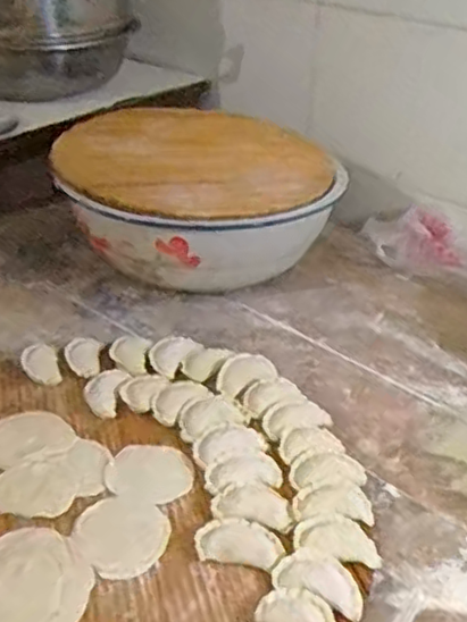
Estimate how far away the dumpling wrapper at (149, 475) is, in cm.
64.2
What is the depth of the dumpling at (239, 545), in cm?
58.2
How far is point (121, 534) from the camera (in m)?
0.580
